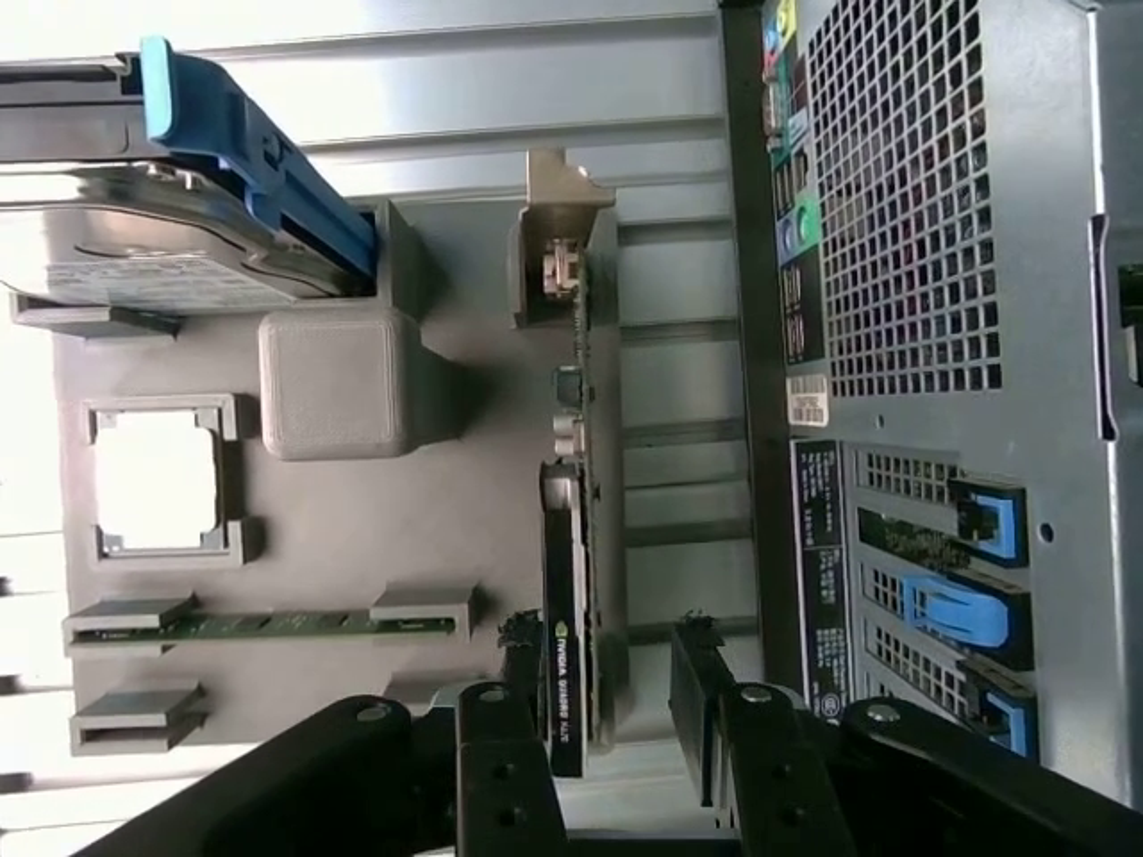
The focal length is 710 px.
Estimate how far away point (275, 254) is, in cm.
17.7
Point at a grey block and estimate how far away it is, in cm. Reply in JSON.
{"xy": [354, 388], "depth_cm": 13.1}
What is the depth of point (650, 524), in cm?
28.0
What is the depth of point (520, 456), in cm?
27.4
